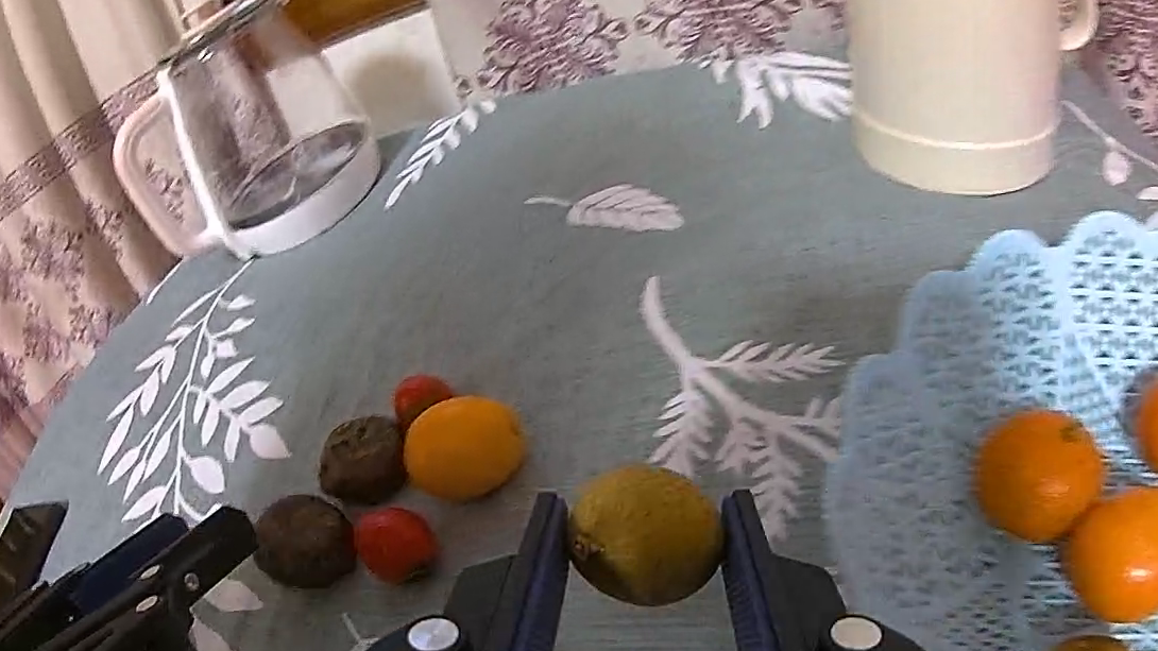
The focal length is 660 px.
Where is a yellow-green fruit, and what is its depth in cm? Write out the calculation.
Location: (646, 542)
Edge pixels: (569, 535), (724, 535)
Size in the image = 724 - 569 = 155 px
Physical size ≈ 2.7 cm
Distance = focal length × physical size / size in the image = 660 × 2.7 / 155 = 11.5 cm
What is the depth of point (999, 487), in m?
0.161
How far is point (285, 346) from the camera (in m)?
0.345
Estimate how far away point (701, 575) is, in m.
0.112
